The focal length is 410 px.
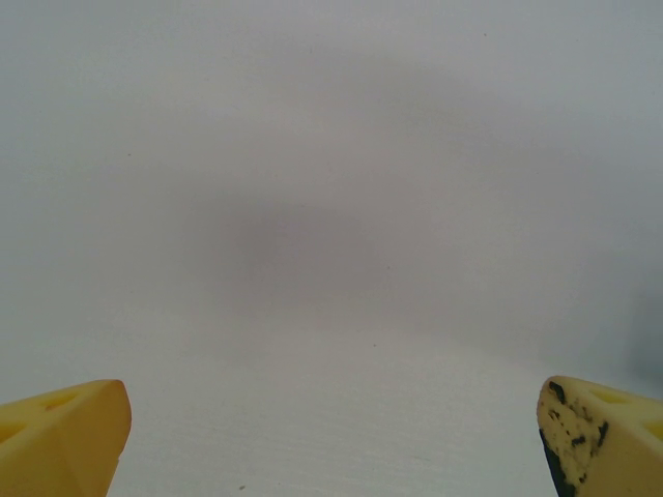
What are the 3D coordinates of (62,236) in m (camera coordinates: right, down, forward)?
(-0.134, -0.006, 0.203)

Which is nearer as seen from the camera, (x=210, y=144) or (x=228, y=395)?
(x=228, y=395)

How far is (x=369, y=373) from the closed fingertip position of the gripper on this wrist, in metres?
0.121

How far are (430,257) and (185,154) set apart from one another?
150 millimetres

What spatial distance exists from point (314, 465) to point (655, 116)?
33.5cm

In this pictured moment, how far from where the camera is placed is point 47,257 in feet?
0.655

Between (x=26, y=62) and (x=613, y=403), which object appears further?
(x=26, y=62)

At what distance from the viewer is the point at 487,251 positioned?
9.48 inches

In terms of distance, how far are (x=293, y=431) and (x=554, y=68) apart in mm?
302

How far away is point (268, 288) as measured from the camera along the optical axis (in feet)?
0.699

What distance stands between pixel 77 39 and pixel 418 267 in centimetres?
24.0

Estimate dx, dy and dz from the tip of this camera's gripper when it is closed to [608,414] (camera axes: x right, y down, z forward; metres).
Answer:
(0.048, -0.005, -0.022)

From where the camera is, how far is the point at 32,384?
7.20 inches

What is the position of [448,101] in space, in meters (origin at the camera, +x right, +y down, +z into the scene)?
(0.080, -0.097, 0.268)

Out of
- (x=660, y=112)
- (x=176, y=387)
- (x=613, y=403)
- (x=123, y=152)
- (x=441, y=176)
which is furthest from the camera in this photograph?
(x=660, y=112)

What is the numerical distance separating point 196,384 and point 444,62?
255 mm

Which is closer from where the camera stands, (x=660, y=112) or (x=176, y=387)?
(x=176, y=387)

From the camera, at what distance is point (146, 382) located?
19.1 cm

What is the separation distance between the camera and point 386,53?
0.272 m

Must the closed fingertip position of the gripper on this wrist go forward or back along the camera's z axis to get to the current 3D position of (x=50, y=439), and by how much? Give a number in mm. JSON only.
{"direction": "back", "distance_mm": 23}

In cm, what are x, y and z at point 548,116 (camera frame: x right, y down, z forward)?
(15.3, -9.2, 27.9)

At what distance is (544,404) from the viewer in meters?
0.090

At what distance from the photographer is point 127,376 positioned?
19.0 cm

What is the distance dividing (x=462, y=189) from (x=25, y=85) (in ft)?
0.848

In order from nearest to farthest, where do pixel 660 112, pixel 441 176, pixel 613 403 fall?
pixel 613 403 < pixel 441 176 < pixel 660 112

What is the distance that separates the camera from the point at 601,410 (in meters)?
0.072

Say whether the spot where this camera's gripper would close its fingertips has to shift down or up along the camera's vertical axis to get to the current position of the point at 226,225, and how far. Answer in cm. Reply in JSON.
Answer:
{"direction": "up", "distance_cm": 4.7}
